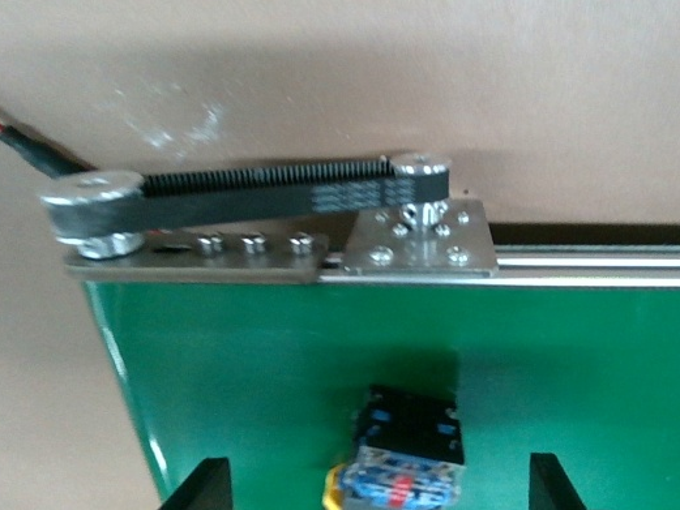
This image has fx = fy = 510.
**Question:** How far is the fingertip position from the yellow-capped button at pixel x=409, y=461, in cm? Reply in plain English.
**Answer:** Right now, the yellow-capped button at pixel x=409, y=461 is 0.9cm from the gripper tips.

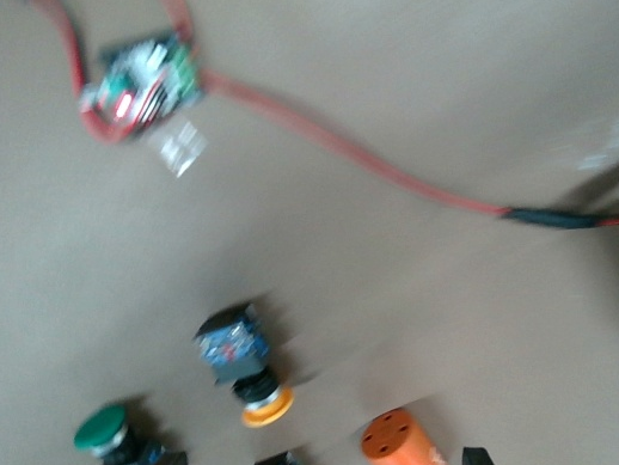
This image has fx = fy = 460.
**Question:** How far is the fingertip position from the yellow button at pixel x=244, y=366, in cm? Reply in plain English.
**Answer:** Right now, the yellow button at pixel x=244, y=366 is 15.4cm from the gripper tips.

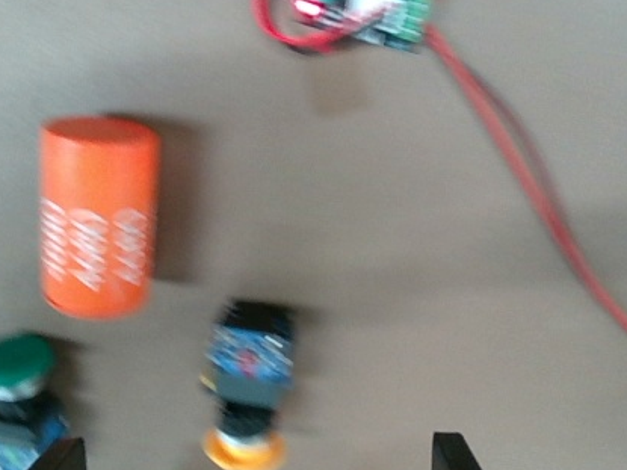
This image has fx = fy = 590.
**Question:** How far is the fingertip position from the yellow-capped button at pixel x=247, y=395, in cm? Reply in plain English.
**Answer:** Right now, the yellow-capped button at pixel x=247, y=395 is 11.2cm from the gripper tips.

